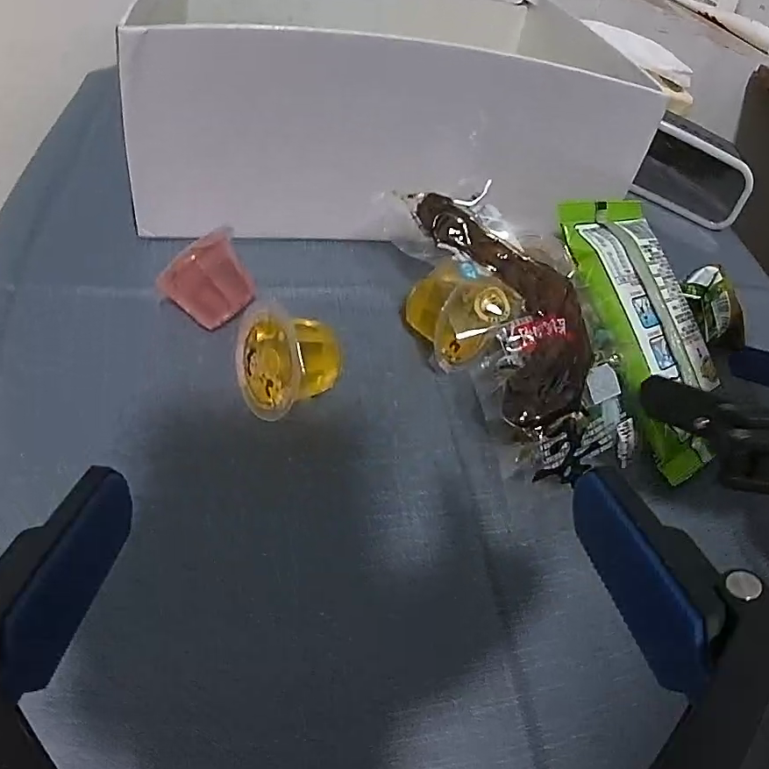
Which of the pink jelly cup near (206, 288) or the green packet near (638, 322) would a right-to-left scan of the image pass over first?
The green packet
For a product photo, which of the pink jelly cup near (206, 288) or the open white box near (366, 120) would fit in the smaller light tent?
The pink jelly cup
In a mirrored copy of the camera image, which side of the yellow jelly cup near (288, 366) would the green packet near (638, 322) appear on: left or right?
Left
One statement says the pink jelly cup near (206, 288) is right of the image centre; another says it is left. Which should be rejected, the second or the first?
The first
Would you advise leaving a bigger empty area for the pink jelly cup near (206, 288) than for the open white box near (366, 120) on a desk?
No
